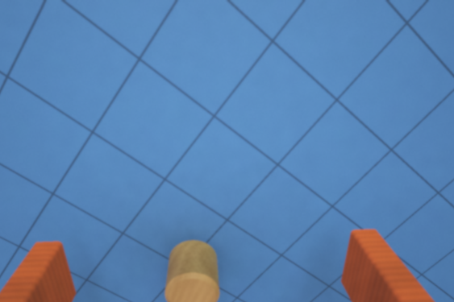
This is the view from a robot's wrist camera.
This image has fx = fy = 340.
How far sideways must you move the gripper to be aligned with the cylinder? Roughly is fine. Use a full sentence. Relative to the jaws, the side-to-side position of the cylinder is 6 millimetres left.
In your own frame, how far and which ways do you need to move to touch pixel (202, 210)? Roughly is fine. Use a full sentence. The TCP reaches pixel (202, 210) after a tool-frame translation of 2 millimetres left, 8 millimetres up and 21 millimetres forward.
What vertical offset, in the gripper frame, lies between the cylinder and the gripper's approach axis? Roughly is fine. Use a full sentence. From the hand camera's perspective, the cylinder is offset from the gripper centerline by 5 millimetres down.
How do I reposition the tool tip sideways and up or down so it's aimed at pixel (285, 21)? Roughly is fine. Use a full sentence. To point right at pixel (285, 21), I need to shift 24 millimetres right and 73 millimetres up.
Along the direction of approach, how far does pixel (285, 21) lie ahead of the tips? Roughly is fine. Use a full sentence. The gripper's remaining advance to be level with pixel (285, 21) is 21 millimetres.
